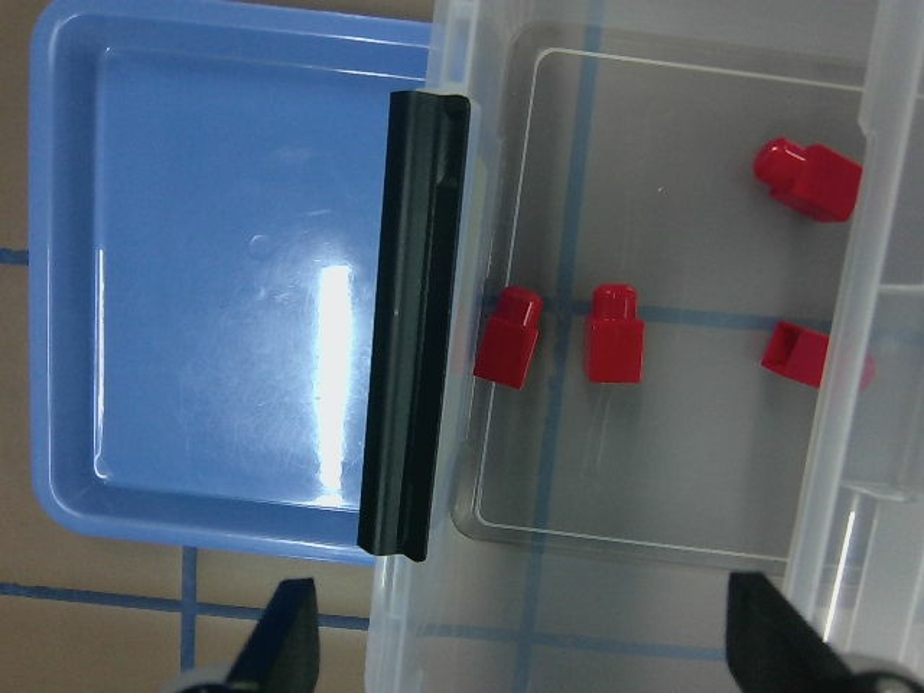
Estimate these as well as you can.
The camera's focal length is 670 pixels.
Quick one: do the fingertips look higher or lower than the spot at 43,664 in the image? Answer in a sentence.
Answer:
In the image, the fingertips appear higher than the spot at 43,664.
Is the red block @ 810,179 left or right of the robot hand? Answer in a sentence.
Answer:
In the photo, the red block @ 810,179 is found to the right of the gripper.
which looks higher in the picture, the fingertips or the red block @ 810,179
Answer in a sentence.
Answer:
The red block @ 810,179 is higher in the picture.
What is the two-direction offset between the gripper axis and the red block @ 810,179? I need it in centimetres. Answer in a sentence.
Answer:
In the gripper's own frame, pointing the fingers straight at the red block @ 810,179 calls for a shift of 18.0 cm right and 12.8 cm up.
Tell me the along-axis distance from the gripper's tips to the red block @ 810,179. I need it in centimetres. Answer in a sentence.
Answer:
Measured along the approach axis, the fingertips are short of the red block @ 810,179 by 23.3 cm.
